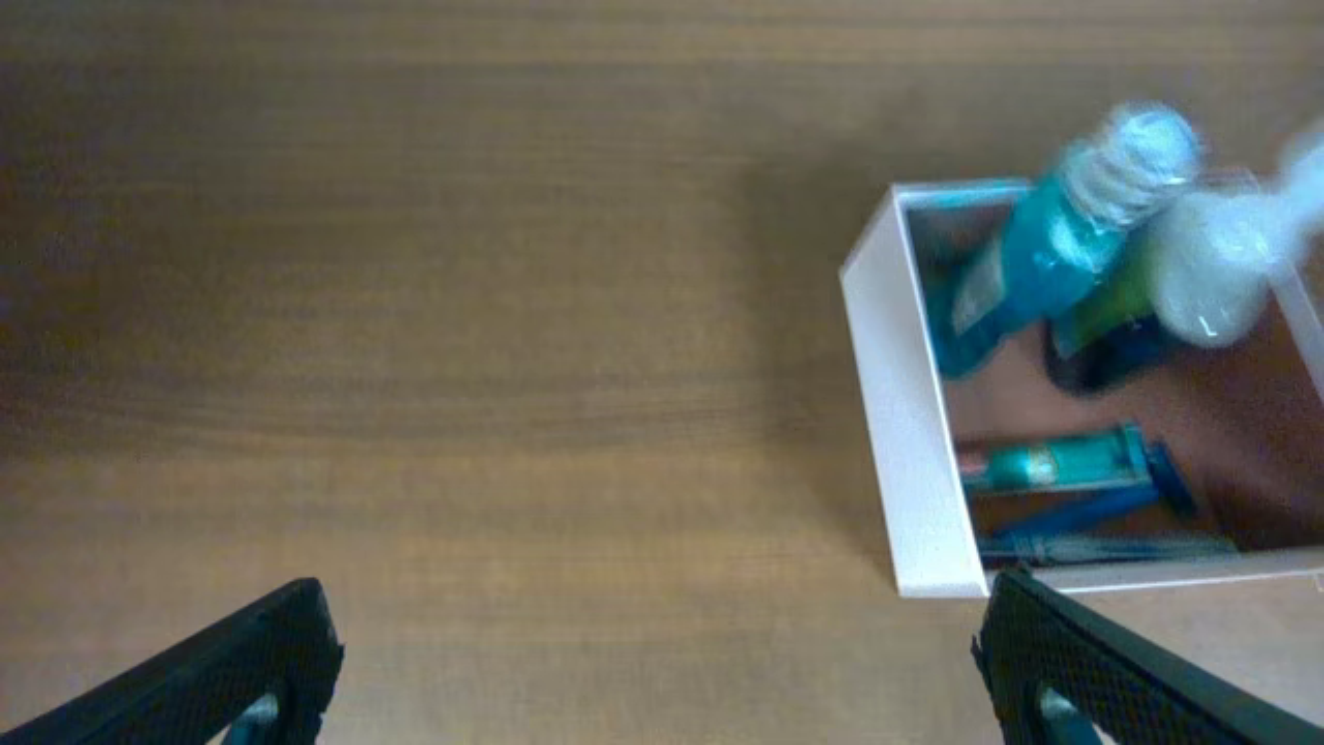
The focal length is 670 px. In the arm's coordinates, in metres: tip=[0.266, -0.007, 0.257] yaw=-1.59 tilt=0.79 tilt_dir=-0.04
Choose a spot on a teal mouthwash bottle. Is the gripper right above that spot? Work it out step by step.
Teal mouthwash bottle: pixel (1128, 168)
Spot straight below the gripper: (647, 610)
Error right in the picture ≈ 0.171 m
Error up in the picture ≈ 0.154 m
Picture right, in the arm's axes = (cos(yaw), sin(yaw)) = (cos(-1.59), sin(-1.59)) = (-0.019, -1.000)
Picture up, in the arm's axes = (-sin(yaw), cos(yaw)) = (1.000, -0.019)
Move = error right × picture right + error up × picture up = 0.171 × (-0.019, -1.000) + 0.154 × (1.000, -0.019) = (0.151, -0.174) m
Goal = tip + move = (0.266, -0.007) + (0.151, -0.174) = (0.417, -0.181) m
Length of the move = √(0.151² + (-0.174)²) = 0.230 m
Lined up (within 0.02 m)? 0.230 ≥ 0.02, so no
